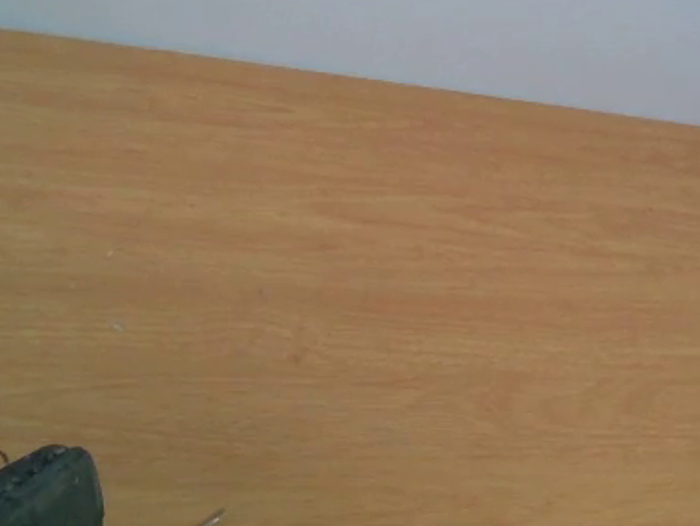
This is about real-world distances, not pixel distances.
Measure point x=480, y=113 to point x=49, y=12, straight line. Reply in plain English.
As the crow flies, point x=480, y=113 to point x=49, y=12 is 0.391 m.
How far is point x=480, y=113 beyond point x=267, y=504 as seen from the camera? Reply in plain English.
The extra depth of point x=480, y=113 over point x=267, y=504 is 0.294 m.
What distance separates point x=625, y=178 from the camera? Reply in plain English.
The camera depth at point x=625, y=178 is 0.669 m.
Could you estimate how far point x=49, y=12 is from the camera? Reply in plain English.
Looking through the camera, point x=49, y=12 is about 0.633 m away.
